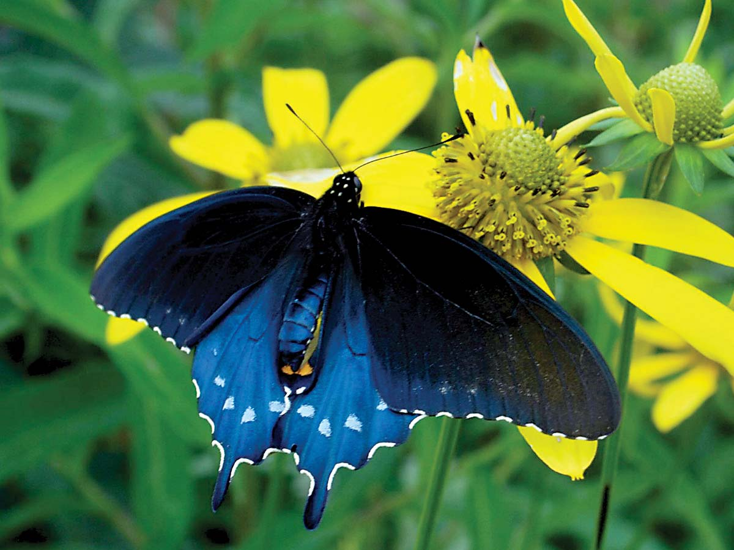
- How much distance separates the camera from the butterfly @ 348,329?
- 18.5 cm
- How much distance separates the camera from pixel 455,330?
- 17.4 cm
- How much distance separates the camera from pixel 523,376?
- 16.4 cm
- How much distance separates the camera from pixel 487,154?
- 18.0 cm
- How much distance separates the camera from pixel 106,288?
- 19.3 cm
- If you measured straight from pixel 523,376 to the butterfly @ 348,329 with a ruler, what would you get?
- 3.2 cm
